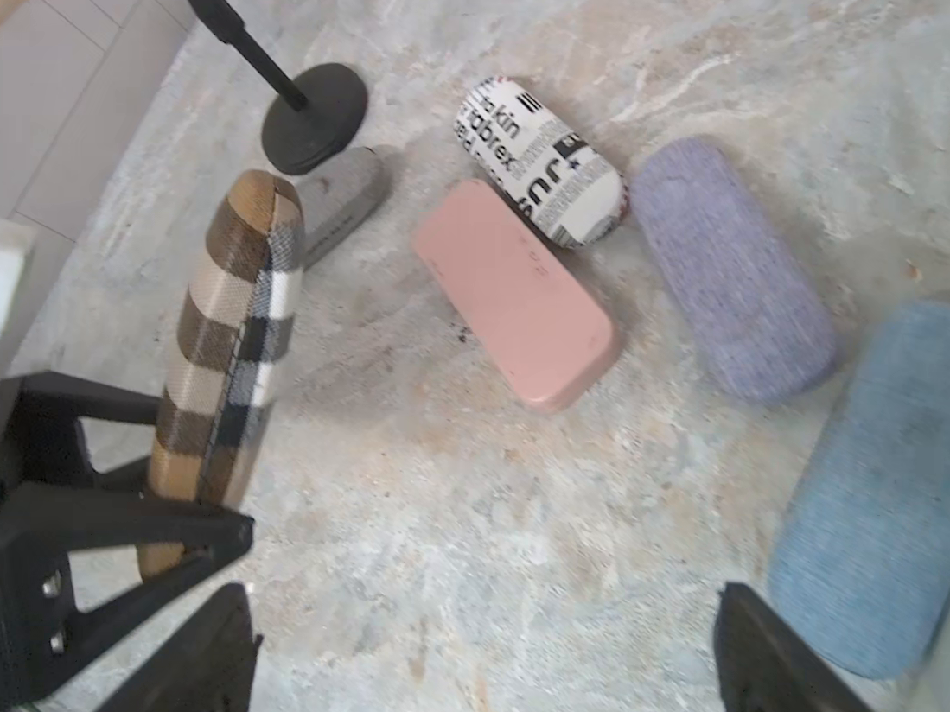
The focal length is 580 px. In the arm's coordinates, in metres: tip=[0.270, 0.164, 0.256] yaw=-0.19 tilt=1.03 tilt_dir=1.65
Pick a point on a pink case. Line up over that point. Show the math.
Pink case: at (514, 295)
Spot straight below the gripper: (674, 622)
Gap right in the picture ≈ -0.068 m
Gap up in the picture ≈ 0.170 m
Picture right, in the arm's axes = (cos(yaw), sin(yaw)) = (cos(-0.19), sin(-0.19)) = (0.982, -0.189)
Picture up, in the arm's axes = (-sin(yaw), cos(yaw)) = (0.189, 0.982)
Move = gap right × picture right + gap up × picture up = -0.068 × (0.982, -0.189) + 0.170 × (0.189, 0.982) = (-0.035, 0.180) m
Goal = tip + move = (0.270, 0.164) + (-0.035, 0.180) = (0.235, 0.344) m
Distance to move = √((-0.035)² + 0.180²) = 0.183 m
Already lined up (within 0.02 m)? 0.183 ≥ 0.02, so no
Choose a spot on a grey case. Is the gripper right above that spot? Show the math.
Grey case: at (345, 205)
Spot straight below the gripper: (674, 622)
Gap right in the picture ≈ -0.212 m
Gap up in the picture ≈ 0.275 m
Picture right, in the arm's axes = (cos(yaw), sin(yaw)) = (cos(-0.19), sin(-0.19)) = (0.982, -0.189)
Picture up, in the arm's axes = (-sin(yaw), cos(yaw)) = (0.189, 0.982)
Move = gap right × picture right + gap up × picture up = -0.212 × (0.982, -0.189) + 0.275 × (0.189, 0.982) = (-0.156, 0.310) m
Goal = tip + move = (0.270, 0.164) + (-0.156, 0.310) = (0.114, 0.474) m
Distance to move = √((-0.156)² + 0.310²) = 0.347 m
Lined up (within 0.02 m)? 0.347 ≥ 0.02, so no
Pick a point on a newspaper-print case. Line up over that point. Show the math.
Newspaper-print case: at (536, 172)
Spot straight below the gripper: (674, 622)
Gap right in the picture ≈ -0.047 m
Gap up in the picture ≈ 0.249 m
Picture right, in the arm's axes = (cos(yaw), sin(yaw)) = (cos(-0.19), sin(-0.19)) = (0.982, -0.189)
Picture up, in the arm's axes = (-sin(yaw), cos(yaw)) = (0.189, 0.982)
Move = gap right × picture right + gap up × picture up = -0.047 × (0.982, -0.189) + 0.249 × (0.189, 0.982) = (0.001, 0.253) m
Goal = tip + move = (0.270, 0.164) + (0.001, 0.253) = (0.271, 0.417) m
Distance to move = √(0.001² + 0.253²) = 0.253 m
Already lined up (within 0.02 m)? 0.253 ≥ 0.02, so no
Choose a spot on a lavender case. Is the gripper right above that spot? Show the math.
Lavender case: at (730, 265)
Spot straight below the gripper: (674, 622)
Gap right in the picture ≈ 0.059 m
Gap up in the picture ≈ 0.160 m
Picture right, in the arm's axes = (cos(yaw), sin(yaw)) = (cos(-0.19), sin(-0.19)) = (0.982, -0.189)
Picture up, in the arm's axes = (-sin(yaw), cos(yaw)) = (0.189, 0.982)
Move = gap right × picture right + gap up × picture up = 0.059 × (0.982, -0.189) + 0.160 × (0.189, 0.982) = (0.088, 0.146) m
Goal = tip + move = (0.270, 0.164) + (0.088, 0.146) = (0.358, 0.310) m
Distance to move = √(0.088² + 0.146²) = 0.170 m
Lined up (within 0.02 m)? 0.170 ≥ 0.02, so no
